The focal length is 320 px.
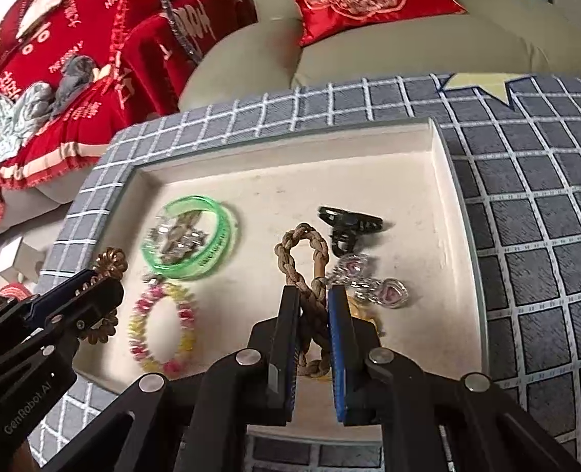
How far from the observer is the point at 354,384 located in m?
0.072

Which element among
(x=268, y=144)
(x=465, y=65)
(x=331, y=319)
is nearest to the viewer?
(x=331, y=319)

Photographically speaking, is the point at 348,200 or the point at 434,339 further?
the point at 348,200

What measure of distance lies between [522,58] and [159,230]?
65.0cm

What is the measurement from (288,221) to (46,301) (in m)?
0.178

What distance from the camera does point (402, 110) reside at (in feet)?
0.902

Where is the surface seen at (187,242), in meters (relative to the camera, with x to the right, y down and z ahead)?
(-0.085, 0.006, 0.251)

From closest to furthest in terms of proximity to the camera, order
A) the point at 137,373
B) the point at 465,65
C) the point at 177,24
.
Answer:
1. the point at 137,373
2. the point at 465,65
3. the point at 177,24

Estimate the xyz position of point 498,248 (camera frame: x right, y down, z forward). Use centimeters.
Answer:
(13.6, 1.0, 17.6)

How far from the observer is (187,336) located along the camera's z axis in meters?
0.208

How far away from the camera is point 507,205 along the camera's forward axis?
18.8 cm

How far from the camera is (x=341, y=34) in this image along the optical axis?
2.006ft

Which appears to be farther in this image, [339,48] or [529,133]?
[339,48]

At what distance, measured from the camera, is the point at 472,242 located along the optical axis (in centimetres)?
14.9

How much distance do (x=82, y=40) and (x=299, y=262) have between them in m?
1.690

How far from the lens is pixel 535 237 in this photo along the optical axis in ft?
0.553

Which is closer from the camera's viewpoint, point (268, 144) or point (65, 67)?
point (268, 144)

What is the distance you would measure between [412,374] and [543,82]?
0.365m

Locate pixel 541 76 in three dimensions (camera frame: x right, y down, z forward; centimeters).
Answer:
(28.8, -18.0, 24.2)

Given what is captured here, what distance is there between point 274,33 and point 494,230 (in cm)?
74.5

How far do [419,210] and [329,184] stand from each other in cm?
7.3

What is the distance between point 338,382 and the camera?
0.244 ft

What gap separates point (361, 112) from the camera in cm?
28.9
